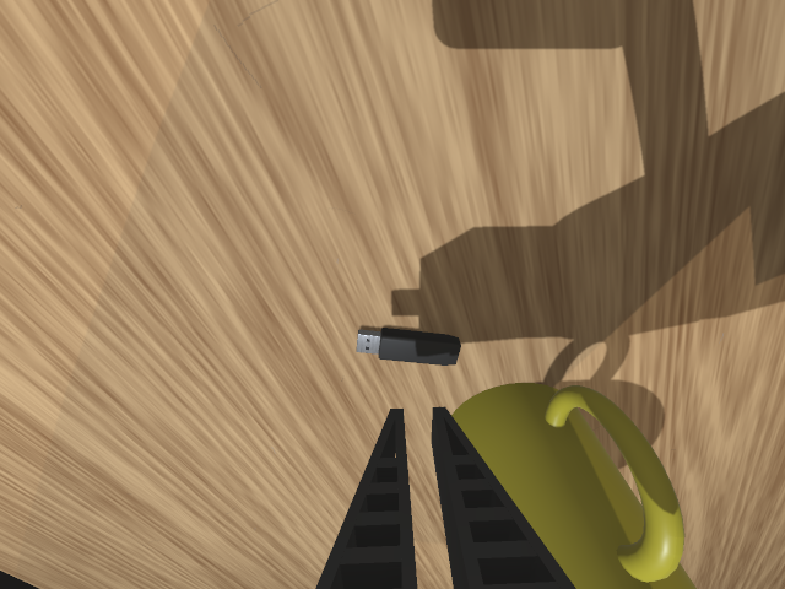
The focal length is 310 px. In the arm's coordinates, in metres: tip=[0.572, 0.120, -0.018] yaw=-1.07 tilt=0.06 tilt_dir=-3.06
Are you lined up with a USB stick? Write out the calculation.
USB stick: pixel (410, 346)
Where the gripper would land: (410, 347)
Error right in the image ≈ 0.000 m
Error up in the image ≈ 0.001 m
Image right, in the arm's axes = (cos(yaw), sin(yaw)) = (cos(-1.07), sin(-1.07)) = (0.480, -0.877)
Image up, in the arm's axes = (-sin(yaw), cos(yaw)) = (0.877, 0.480)
Move = error right × image right + error up × image up = 0.000 × (0.480, -0.877) + 0.001 × (0.877, 0.480) = (0.001, 0.000) m
Target = tip + move = (0.572, 0.120) + (0.001, 0.000) = (0.573, 0.120) m
Length of the move = √(0.001² + 0.000²) = 0.001 m
Lined up (within 0.02 m)? 0.001 < 0.02, so yes
